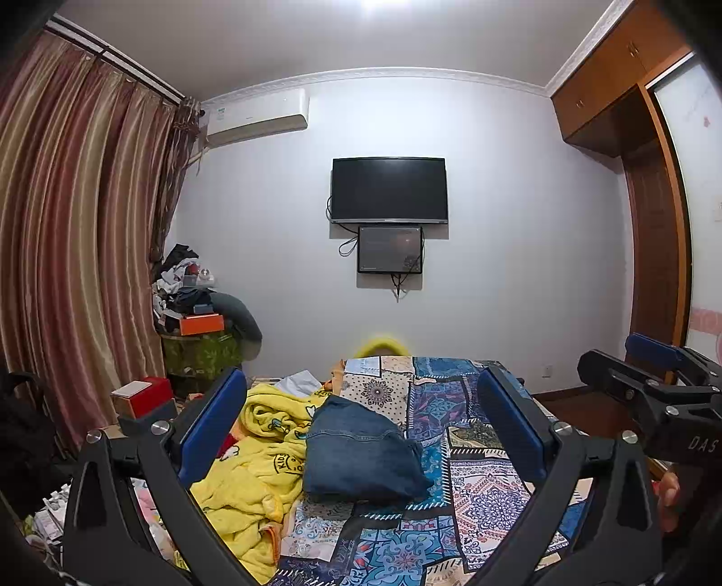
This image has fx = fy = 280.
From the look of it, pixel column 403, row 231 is 1.64 m from the camera.
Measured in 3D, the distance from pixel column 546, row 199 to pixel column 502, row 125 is 0.64 m.
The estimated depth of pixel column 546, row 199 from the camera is 1.60 m.
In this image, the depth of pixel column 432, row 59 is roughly 1.45 m.
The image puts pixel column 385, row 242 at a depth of 1.66 m.
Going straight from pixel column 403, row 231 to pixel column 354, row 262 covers 0.37 m.
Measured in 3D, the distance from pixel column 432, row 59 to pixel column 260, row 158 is 1.49 m.
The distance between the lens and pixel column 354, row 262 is 1.76 m.
